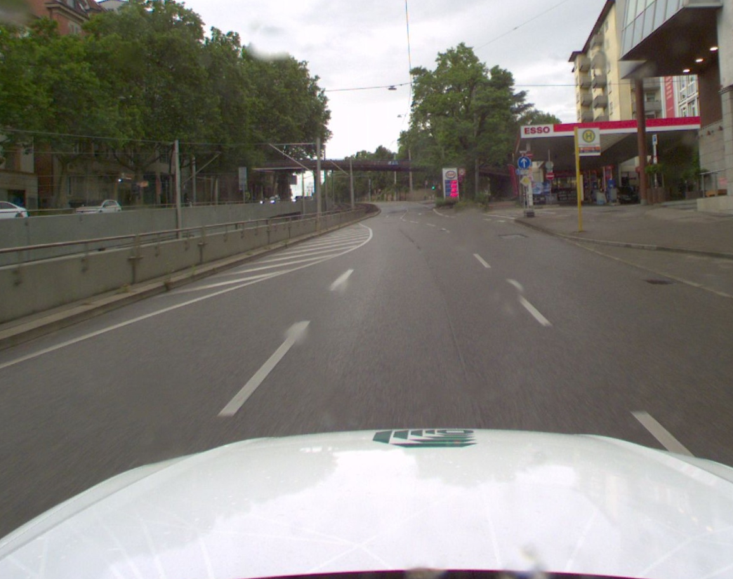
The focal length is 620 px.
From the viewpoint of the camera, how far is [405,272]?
41.9ft

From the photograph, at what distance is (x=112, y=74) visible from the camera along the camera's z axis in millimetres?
47131

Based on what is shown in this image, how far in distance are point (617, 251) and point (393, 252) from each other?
6.05 meters

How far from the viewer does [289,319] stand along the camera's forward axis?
26.7 feet

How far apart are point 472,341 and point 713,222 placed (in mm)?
13906

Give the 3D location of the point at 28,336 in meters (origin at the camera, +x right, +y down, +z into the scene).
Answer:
(-3.79, 0.47, 7.46)

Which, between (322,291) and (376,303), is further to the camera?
(322,291)

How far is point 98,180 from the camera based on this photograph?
6116 cm

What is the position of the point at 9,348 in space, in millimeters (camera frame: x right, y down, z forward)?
(-3755, 567, 7048)

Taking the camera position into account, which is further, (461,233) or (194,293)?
(461,233)

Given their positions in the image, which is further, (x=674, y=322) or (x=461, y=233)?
(x=461, y=233)

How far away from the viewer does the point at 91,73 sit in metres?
41.5

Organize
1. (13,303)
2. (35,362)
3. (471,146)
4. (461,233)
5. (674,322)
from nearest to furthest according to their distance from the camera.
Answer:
1. (35,362)
2. (674,322)
3. (13,303)
4. (461,233)
5. (471,146)

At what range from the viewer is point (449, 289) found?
1009cm

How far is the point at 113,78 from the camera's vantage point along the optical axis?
4637 centimetres

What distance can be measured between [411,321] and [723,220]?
45.4 ft

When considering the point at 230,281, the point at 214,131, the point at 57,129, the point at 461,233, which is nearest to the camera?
the point at 230,281

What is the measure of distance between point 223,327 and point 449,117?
39.7m

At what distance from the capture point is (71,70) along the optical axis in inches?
1616

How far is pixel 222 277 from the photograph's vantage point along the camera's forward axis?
42.8 feet

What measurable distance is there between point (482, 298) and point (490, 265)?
4079 mm

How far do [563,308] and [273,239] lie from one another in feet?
49.4

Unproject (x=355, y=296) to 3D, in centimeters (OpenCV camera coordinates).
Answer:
(-14, 8, 980)
